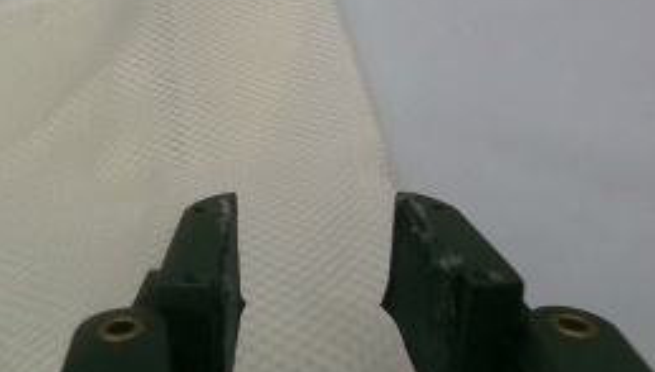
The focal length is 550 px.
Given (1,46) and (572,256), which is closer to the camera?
(572,256)

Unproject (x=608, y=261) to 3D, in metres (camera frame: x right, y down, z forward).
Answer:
(0.094, 0.026, 0.192)

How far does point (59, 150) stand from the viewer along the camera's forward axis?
0.838 ft

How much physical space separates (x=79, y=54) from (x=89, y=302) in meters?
0.153

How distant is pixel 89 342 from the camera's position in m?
0.066

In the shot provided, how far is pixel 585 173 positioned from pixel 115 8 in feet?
0.838

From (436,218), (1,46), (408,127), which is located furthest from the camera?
(1,46)

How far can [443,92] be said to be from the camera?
0.813ft

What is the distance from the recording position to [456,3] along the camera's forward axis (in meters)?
0.280

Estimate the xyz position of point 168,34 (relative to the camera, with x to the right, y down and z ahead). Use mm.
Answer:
(-84, -79, 287)

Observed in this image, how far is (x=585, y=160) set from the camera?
217 millimetres

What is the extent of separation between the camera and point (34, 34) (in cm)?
30.5

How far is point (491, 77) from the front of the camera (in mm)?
249

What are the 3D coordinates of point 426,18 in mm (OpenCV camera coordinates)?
(47, -81, 277)

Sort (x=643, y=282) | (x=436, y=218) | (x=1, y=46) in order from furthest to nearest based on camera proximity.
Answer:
1. (x=1, y=46)
2. (x=643, y=282)
3. (x=436, y=218)

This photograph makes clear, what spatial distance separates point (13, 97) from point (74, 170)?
71mm

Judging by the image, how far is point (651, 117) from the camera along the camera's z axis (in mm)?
225

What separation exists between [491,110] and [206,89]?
0.131 meters

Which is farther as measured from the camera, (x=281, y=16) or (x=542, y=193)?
(x=281, y=16)

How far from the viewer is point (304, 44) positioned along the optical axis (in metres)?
0.279

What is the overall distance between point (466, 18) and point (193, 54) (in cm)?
13.5

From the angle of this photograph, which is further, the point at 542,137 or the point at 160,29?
the point at 160,29

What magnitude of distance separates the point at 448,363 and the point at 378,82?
191mm
